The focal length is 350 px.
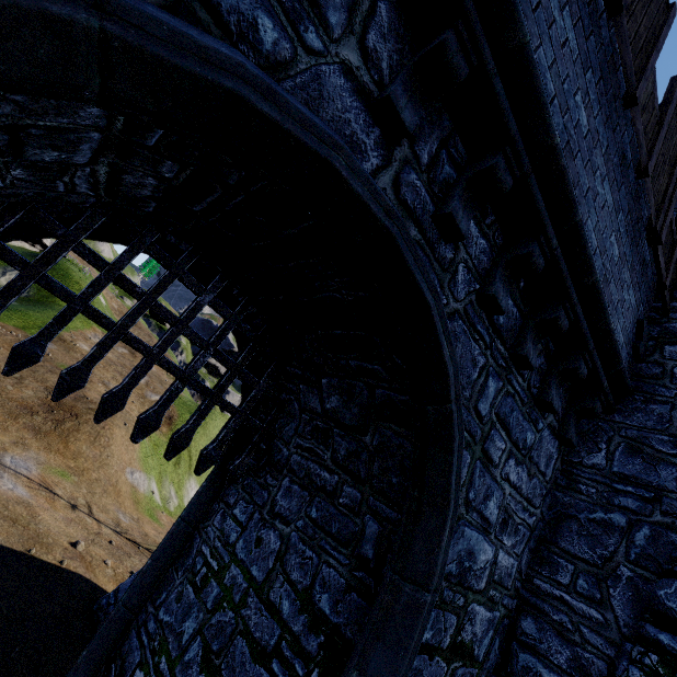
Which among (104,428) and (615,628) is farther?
(104,428)

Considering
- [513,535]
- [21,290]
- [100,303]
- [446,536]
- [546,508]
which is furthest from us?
[100,303]

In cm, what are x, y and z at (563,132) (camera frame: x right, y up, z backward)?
(222, 204, -346)

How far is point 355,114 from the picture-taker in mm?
2477

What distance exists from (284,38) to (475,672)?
21.1ft

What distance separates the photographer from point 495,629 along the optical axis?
441 cm

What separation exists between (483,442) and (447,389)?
132 centimetres

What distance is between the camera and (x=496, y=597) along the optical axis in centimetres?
437

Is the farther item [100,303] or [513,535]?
[100,303]

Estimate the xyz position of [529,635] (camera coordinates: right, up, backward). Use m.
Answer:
(2.42, -3.76, -4.45)

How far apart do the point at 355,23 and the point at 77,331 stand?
31852 millimetres

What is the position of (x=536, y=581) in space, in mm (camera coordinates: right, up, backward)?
(2672, -3273, -4748)

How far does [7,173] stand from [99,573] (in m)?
10.6

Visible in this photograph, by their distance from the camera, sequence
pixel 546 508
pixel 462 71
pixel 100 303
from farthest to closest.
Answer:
pixel 100 303 > pixel 546 508 > pixel 462 71

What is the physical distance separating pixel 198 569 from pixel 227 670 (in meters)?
1.54

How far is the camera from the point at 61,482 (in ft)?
42.6

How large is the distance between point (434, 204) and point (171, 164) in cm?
215

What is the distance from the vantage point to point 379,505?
3.77 metres

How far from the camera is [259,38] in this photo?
2.01 metres

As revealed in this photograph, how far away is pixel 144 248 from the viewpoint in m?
4.30

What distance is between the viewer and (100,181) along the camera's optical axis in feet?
10.3

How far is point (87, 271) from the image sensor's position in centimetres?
3829

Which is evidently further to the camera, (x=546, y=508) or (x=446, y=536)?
(x=546, y=508)
